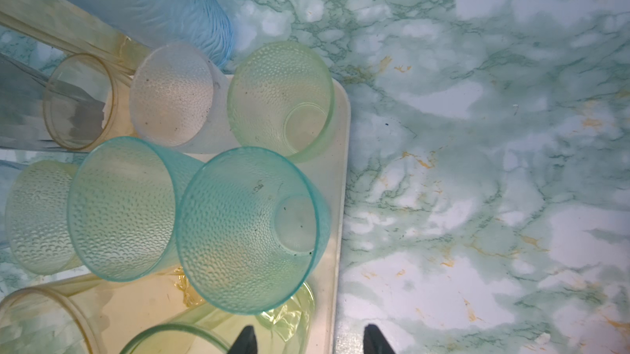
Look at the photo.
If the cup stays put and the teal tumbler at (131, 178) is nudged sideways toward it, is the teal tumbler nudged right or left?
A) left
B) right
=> B
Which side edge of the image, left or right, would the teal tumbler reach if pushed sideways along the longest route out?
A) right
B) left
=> A
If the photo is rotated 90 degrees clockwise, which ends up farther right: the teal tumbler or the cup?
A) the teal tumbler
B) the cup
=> B
